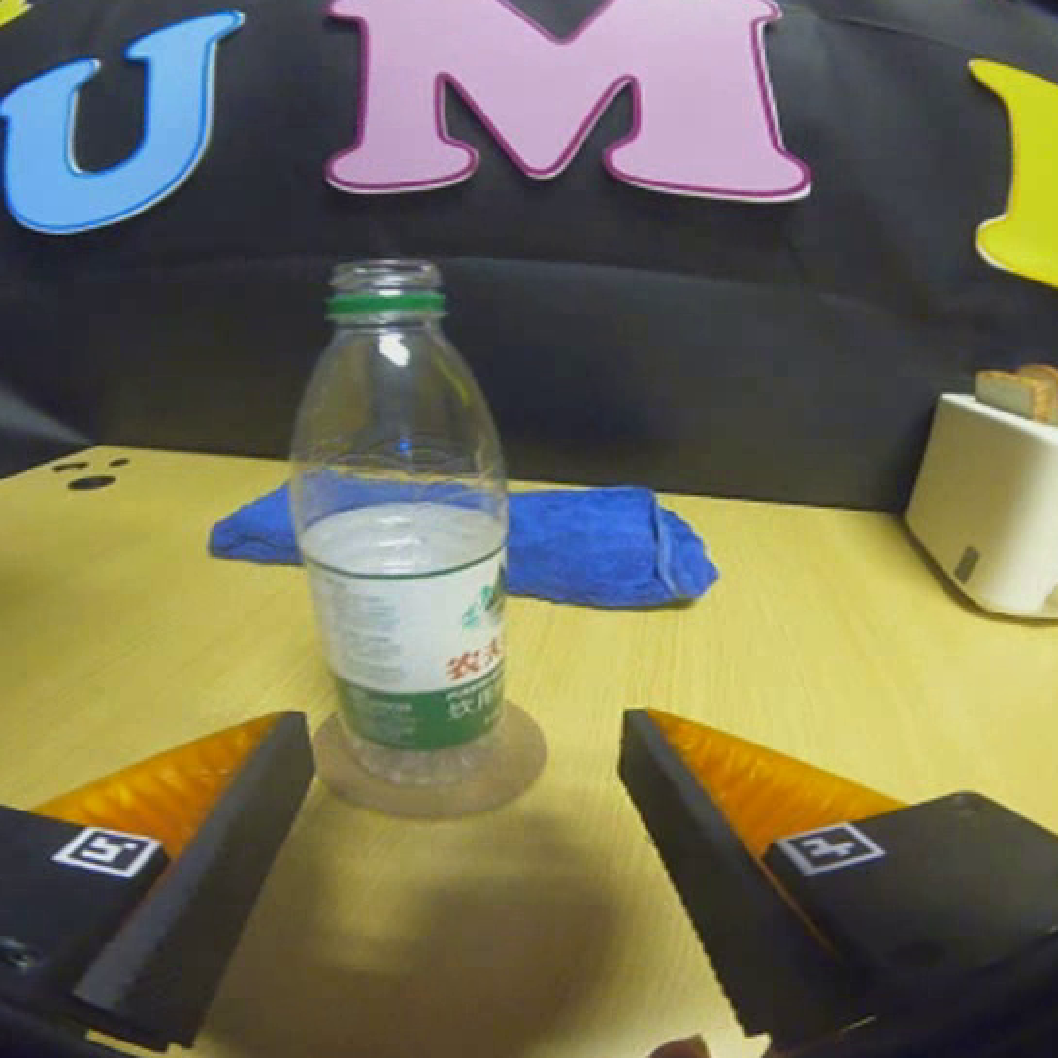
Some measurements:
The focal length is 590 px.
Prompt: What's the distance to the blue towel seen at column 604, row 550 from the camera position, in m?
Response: around 0.39 meters

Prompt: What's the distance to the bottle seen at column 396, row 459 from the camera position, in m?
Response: around 0.16 meters

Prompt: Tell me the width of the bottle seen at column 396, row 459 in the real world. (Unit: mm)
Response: around 63 millimeters

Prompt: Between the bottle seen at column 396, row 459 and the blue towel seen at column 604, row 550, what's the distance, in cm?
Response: around 26 centimeters

